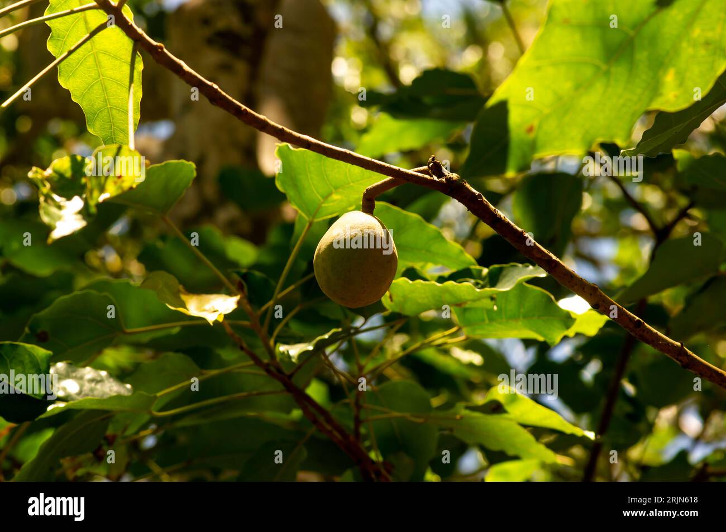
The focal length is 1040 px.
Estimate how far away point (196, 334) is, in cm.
81.3
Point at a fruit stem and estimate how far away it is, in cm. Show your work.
Position in the image: (382, 188)
Opposite edges: (361, 204), (427, 166)
Span in the image = sqrt((427 - 361)^2 + (204 - 166)^2) = 76 px
Actual span: about 4.2 cm
Depth = focal length * actual span / span in the image = 1040 * 4.2 / 76 = 57.5 cm
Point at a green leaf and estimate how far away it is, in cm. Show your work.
Position in the image: (454, 290)
Opposite edges: (384, 303), (544, 273)
Span in the image = sqrt((544 - 384)^2 + (303 - 273)^2) = 163 px
Actual span: about 10.6 cm
Depth = focal length * actual span / span in the image = 1040 * 10.6 / 163 = 67.6 cm
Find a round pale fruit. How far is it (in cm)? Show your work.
Position in the image: (356, 260)
Opposite edges: (348, 307), (363, 212)
Span in the image = sqrt((363 - 348)^2 + (307 - 212)^2) = 96 px
Actual span: about 5.1 cm
Depth = focal length * actual span / span in the image = 1040 * 5.1 / 96 = 55.2 cm
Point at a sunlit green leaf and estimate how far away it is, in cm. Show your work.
Position in the image: (515, 316)
Opposite edges: (454, 314), (573, 319)
Span in the image = sqrt((573 - 454)^2 + (319 - 314)^2) = 119 px
Actual span: about 7.9 cm
Depth = focal length * actual span / span in the image = 1040 * 7.9 / 119 = 69.0 cm
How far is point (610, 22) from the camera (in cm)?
76.3
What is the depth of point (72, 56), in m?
0.605
